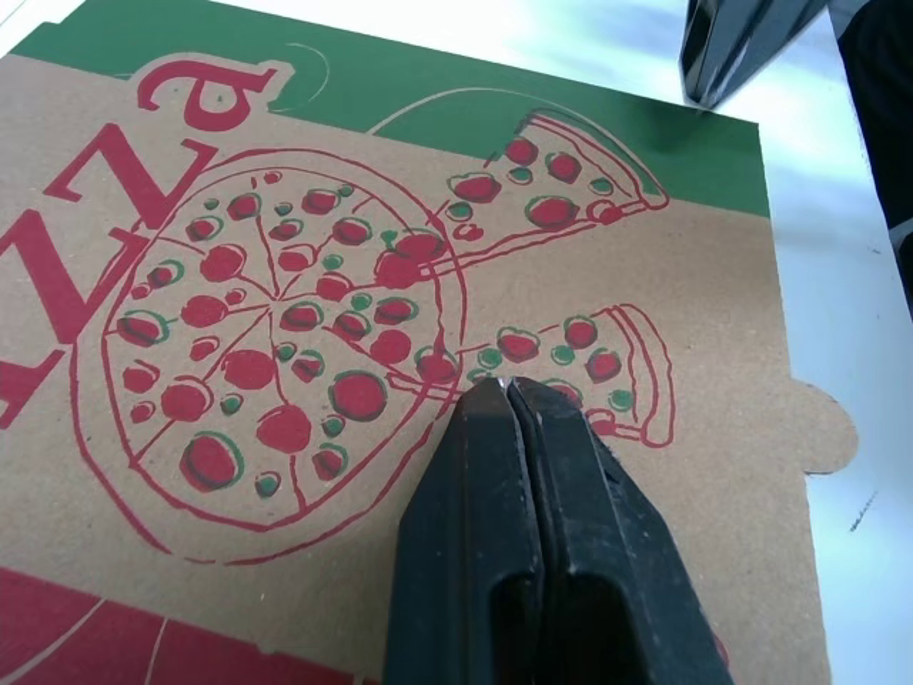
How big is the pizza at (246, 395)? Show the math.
Actual span ≈ 8.6 cm
Edges: (142, 533), (404, 189)
Span in the image = √((404 − 142)² + (533 − 189)²) = 432 px
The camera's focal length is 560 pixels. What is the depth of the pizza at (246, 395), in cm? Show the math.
Distance = focal length × actual span ÷ span in the image = 560 × 8.6 ÷ 432 = 11.1 cm
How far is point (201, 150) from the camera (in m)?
0.132
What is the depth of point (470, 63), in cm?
15.7
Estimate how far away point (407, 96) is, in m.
0.148
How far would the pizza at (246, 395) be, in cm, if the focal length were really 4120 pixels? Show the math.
Distance = focal length × actual span ÷ span in the image = 4120 × 8.6 ÷ 432 = 82.0 cm
